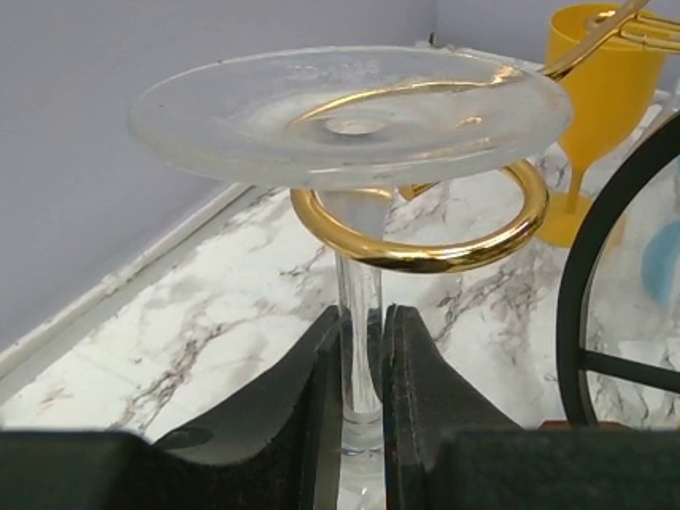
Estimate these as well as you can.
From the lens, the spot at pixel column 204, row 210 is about 0.54 m away.
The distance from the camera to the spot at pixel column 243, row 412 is 0.09 m.
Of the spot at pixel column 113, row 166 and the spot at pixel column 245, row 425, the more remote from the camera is the spot at pixel column 113, row 166.
